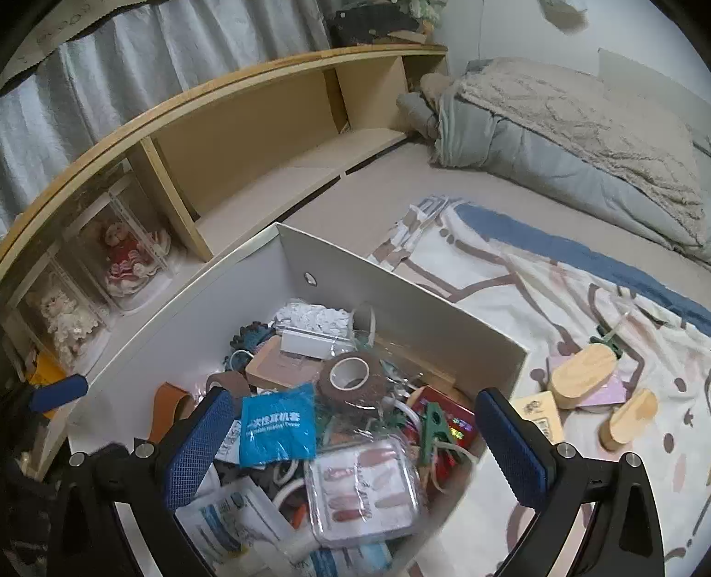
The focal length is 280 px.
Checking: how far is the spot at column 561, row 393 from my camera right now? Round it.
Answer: 20cm
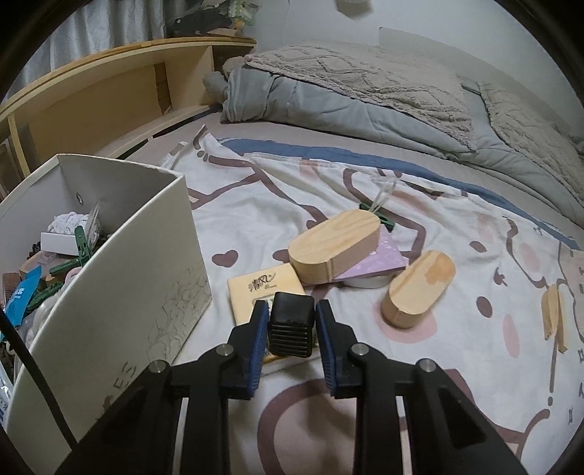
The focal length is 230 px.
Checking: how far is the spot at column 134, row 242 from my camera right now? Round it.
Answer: 8cm
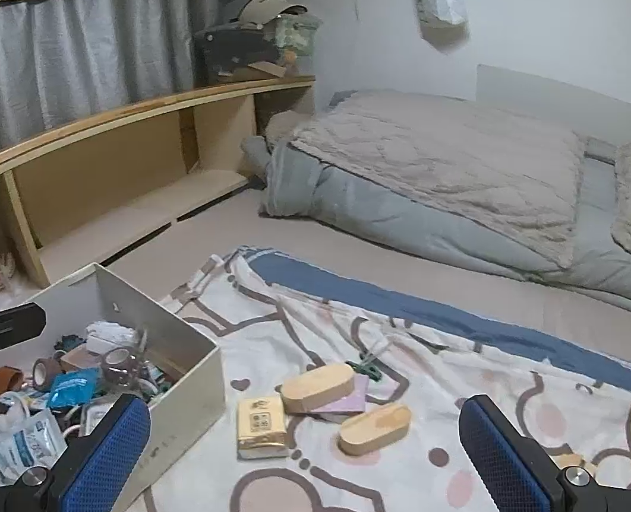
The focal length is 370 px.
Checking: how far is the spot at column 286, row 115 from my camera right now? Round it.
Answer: 102cm
